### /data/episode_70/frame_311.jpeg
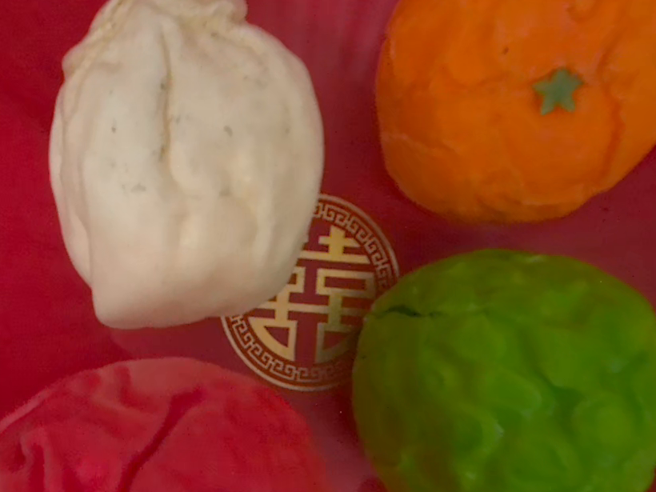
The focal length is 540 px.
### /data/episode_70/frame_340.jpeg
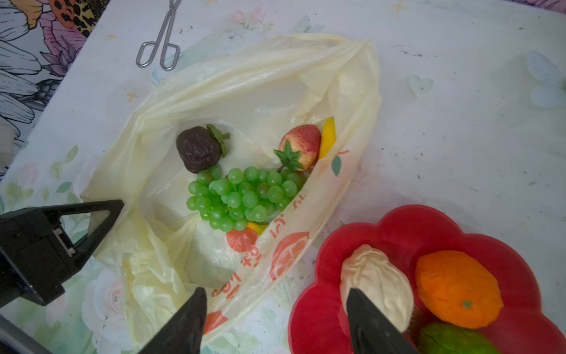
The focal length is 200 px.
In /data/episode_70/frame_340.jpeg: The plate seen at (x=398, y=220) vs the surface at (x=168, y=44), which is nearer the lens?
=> the plate seen at (x=398, y=220)
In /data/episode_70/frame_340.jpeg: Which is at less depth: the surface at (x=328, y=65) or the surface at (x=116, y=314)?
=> the surface at (x=328, y=65)
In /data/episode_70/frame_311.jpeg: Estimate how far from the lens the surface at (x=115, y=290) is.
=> about 4.4 inches
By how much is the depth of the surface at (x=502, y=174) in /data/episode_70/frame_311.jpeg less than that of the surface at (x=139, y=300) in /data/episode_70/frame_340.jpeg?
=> 2.4 inches
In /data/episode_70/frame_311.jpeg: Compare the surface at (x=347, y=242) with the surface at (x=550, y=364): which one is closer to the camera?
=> the surface at (x=550, y=364)
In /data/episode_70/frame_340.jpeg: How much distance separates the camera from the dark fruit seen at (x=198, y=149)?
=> about 10.1 inches
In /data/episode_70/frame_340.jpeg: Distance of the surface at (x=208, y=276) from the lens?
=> about 10.7 inches
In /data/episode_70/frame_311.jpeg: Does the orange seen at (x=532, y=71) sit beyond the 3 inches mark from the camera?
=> yes
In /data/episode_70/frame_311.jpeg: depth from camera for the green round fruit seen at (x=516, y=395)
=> about 5.1 inches
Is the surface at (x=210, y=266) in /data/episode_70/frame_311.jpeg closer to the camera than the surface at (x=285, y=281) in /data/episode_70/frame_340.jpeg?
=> yes
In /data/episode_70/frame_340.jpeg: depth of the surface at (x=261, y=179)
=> about 9.9 inches
